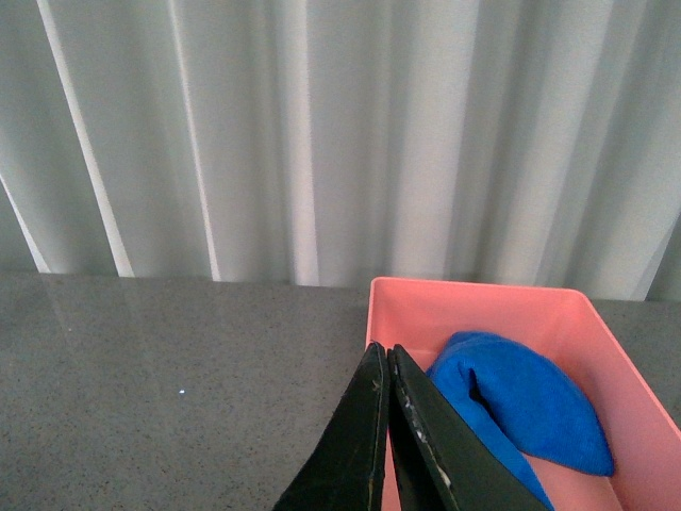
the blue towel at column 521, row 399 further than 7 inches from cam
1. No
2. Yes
2.
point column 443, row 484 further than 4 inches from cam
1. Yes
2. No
2.
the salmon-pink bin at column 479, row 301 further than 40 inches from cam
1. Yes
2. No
2.
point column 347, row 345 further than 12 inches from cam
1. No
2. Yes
2.
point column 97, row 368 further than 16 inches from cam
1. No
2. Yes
2.
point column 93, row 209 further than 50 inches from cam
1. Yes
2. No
2.
